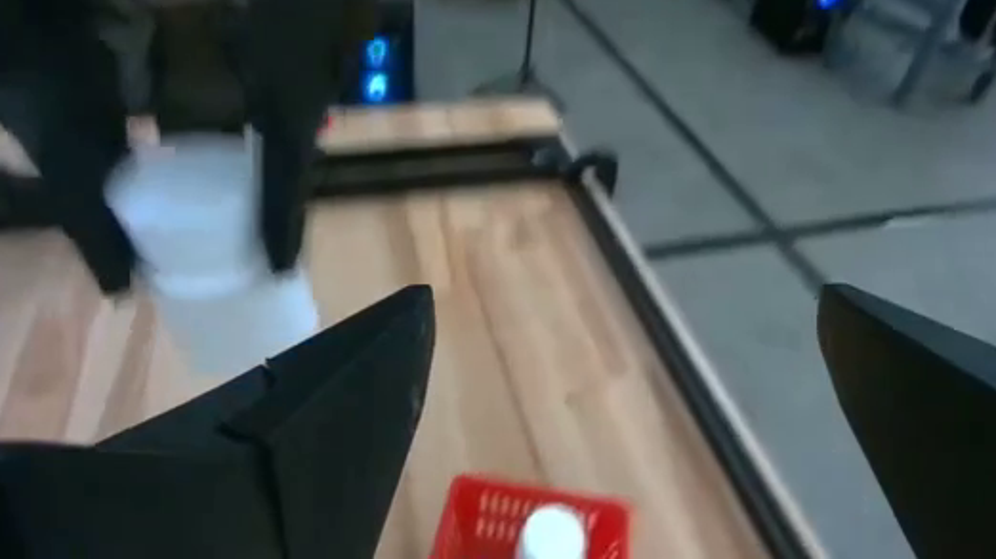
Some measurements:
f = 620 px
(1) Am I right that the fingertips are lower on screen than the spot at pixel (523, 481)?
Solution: nope
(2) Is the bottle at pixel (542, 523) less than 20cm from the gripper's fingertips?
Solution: nope
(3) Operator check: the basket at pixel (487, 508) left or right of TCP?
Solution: left
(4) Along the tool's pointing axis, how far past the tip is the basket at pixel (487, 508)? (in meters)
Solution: ~0.206m
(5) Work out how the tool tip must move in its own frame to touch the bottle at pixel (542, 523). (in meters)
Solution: 0.035m to the left, 0.240m down, 0.175m forward
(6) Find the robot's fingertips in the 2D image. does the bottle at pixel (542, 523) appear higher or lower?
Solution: lower
